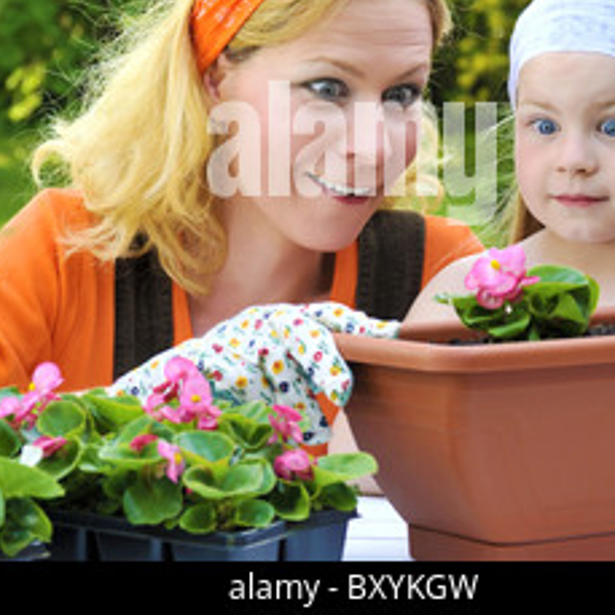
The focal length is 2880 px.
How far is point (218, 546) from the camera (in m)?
1.519
